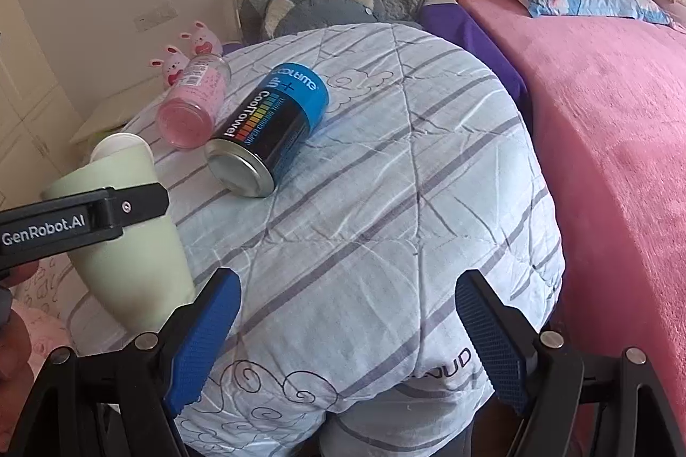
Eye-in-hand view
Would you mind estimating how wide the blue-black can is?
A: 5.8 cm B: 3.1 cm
A: 5.8 cm
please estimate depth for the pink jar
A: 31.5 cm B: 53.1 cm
A: 31.5 cm
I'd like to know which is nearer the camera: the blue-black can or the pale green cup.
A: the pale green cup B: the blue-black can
A: the pale green cup
